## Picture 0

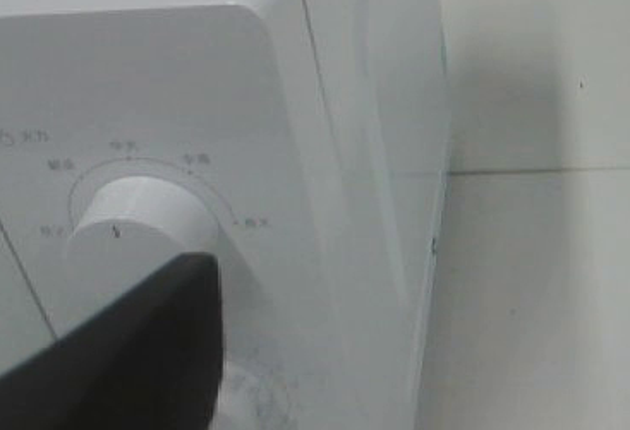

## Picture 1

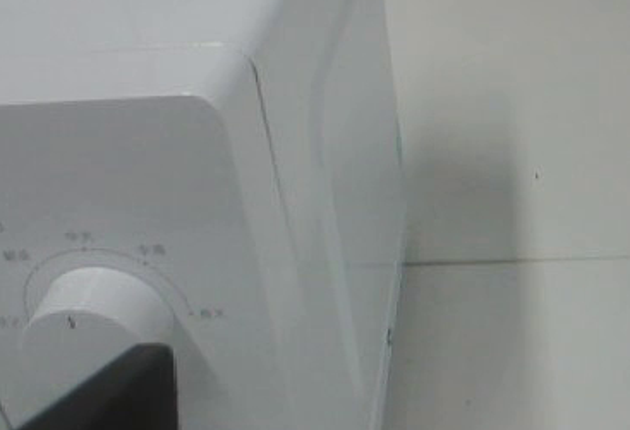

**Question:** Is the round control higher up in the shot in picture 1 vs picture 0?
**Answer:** no

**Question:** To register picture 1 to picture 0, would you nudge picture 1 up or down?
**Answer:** up

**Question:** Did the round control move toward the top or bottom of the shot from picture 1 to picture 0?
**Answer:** top

